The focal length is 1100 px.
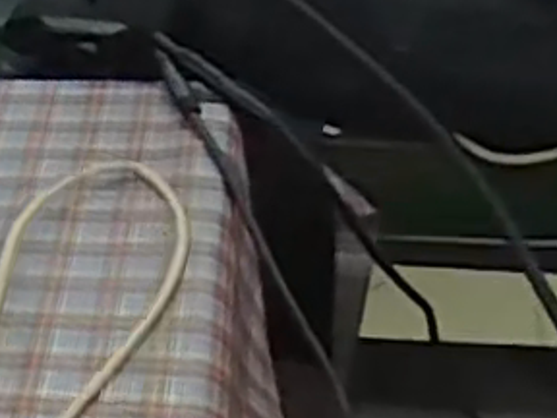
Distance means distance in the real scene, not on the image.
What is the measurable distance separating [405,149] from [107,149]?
0.158 metres

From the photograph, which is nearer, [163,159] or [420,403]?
[163,159]

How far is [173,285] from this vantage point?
1.445 feet

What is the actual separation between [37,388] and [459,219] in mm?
261

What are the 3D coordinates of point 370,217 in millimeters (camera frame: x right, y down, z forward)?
(45, 4, 566)

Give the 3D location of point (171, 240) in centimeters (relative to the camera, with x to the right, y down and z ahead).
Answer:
(-4.5, 1.3, 45.7)

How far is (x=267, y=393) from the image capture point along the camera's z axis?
48.7cm

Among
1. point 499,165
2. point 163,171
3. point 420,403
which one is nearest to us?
point 163,171

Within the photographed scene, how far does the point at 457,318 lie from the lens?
831 mm

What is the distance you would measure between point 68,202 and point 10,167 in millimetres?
40

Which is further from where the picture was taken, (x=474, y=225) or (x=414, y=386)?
(x=414, y=386)

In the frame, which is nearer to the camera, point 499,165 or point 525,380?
point 499,165

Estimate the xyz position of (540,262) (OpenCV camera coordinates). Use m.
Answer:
(0.135, 0.028, 0.598)

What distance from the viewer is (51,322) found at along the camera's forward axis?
1.400 feet

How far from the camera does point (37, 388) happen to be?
40.5 centimetres

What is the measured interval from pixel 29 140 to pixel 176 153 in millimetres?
71

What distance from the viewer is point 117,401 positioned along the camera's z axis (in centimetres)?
39.8

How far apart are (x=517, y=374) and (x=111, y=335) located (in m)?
0.473

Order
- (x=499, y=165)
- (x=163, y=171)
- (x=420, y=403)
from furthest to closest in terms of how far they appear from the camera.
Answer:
(x=420, y=403)
(x=499, y=165)
(x=163, y=171)

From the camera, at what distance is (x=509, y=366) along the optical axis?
0.831 metres

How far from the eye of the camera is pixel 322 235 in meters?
0.720

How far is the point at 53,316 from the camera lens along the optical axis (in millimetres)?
428

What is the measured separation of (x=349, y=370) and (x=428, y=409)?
0.182m
